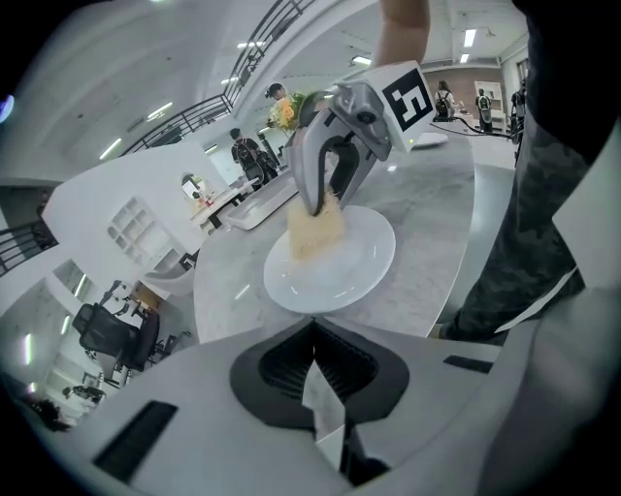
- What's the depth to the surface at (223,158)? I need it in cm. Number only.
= 371.8
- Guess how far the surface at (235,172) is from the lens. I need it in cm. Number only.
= 400.5
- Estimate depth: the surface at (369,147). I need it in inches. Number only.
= 5.6
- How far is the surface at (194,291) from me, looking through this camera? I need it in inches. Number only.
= 9.9
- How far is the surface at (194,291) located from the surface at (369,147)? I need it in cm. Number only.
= 38.8
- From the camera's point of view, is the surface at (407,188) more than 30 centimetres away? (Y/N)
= N
